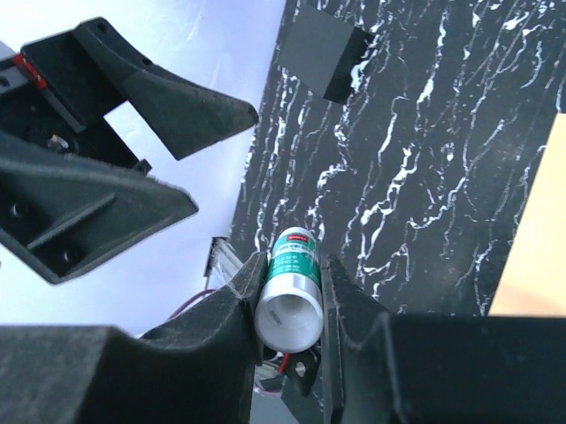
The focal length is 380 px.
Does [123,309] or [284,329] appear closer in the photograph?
[284,329]

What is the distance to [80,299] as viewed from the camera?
2.458ft

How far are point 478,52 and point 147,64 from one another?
1.002 ft

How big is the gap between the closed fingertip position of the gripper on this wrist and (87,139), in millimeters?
172

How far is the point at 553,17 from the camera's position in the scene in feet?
1.003

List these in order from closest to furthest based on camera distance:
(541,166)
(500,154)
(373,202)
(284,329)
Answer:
1. (284,329)
2. (541,166)
3. (500,154)
4. (373,202)

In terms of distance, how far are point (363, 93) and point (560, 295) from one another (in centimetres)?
33.0

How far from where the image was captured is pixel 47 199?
183 mm

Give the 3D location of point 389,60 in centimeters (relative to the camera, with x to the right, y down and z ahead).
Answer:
(13.2, -18.7, 46.3)

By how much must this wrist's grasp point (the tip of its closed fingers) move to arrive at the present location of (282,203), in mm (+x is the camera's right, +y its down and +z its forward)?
(-4, -33, 487)

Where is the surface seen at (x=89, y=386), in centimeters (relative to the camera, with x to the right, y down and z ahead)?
(-1.7, 1.6, 3.6)

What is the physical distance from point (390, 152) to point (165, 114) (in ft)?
0.915

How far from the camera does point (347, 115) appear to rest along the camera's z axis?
0.519 metres

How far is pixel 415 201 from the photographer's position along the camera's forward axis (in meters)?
0.410

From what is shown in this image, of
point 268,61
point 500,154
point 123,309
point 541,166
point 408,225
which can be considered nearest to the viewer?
point 541,166

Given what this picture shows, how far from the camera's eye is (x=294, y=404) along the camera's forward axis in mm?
561

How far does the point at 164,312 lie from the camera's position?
847mm

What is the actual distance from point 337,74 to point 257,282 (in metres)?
0.459

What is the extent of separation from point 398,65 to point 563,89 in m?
0.195

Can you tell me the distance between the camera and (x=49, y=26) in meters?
0.588

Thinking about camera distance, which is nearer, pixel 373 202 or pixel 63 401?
pixel 63 401

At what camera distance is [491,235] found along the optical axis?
13.17 inches

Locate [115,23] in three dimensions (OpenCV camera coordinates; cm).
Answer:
(-26.1, -29.7, 62.4)

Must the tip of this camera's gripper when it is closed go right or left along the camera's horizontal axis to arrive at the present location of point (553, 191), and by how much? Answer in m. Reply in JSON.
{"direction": "right", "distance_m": 0.215}

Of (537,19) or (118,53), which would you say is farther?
(537,19)

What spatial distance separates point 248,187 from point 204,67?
0.760 ft

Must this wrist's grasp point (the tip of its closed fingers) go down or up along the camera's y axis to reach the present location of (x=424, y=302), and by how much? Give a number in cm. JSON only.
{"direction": "down", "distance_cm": 7.6}
